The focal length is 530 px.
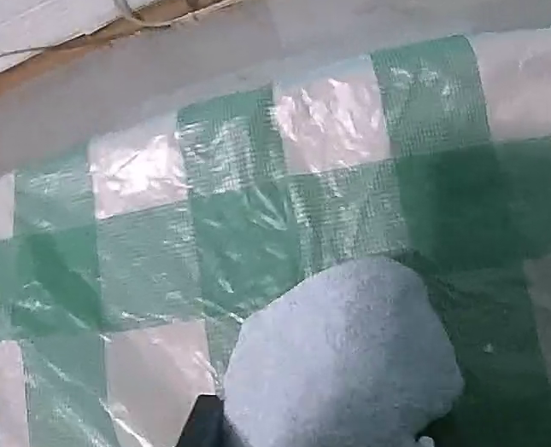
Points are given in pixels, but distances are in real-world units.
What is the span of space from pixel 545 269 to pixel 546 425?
1.69 inches

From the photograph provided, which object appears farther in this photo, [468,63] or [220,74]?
[220,74]

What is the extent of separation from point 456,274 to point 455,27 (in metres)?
0.575

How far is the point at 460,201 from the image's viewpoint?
138mm

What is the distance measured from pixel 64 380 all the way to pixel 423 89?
0.132m

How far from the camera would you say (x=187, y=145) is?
0.151 m

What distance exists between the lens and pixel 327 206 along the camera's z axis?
0.143 meters

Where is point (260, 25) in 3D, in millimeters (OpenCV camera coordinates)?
(-23, -269, 675)

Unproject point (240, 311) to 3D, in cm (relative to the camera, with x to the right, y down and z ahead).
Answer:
(-1.0, 2.4, 14.0)

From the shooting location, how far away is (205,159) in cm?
15.0

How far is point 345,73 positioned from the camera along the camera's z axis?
5.74 inches

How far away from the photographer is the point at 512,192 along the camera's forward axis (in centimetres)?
13.6

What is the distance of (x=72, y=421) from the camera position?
0.436ft

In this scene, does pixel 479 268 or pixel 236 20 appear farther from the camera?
pixel 236 20

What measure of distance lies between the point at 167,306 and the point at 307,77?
0.250 ft

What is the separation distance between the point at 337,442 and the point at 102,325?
0.262 ft

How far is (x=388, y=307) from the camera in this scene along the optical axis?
104 millimetres

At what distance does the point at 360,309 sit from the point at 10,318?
0.352 feet

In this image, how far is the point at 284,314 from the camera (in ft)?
0.366

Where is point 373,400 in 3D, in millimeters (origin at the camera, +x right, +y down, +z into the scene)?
(19, 34, 95)

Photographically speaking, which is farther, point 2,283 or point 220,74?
point 220,74
